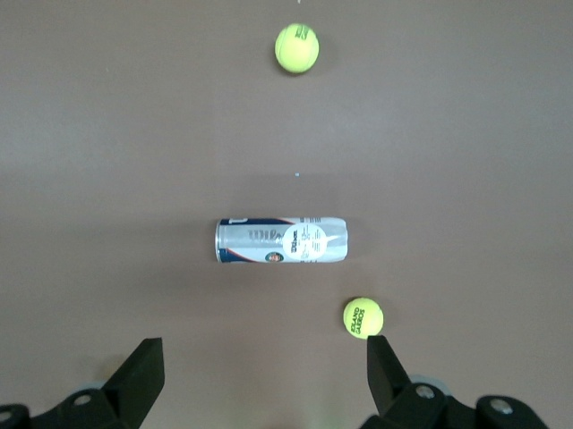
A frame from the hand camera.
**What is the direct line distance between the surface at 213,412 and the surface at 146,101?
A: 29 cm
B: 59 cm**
B

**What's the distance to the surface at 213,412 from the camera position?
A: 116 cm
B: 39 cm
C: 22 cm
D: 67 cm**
D

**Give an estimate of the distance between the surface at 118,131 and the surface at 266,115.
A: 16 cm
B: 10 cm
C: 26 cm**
C

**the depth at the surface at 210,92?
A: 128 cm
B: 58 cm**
B

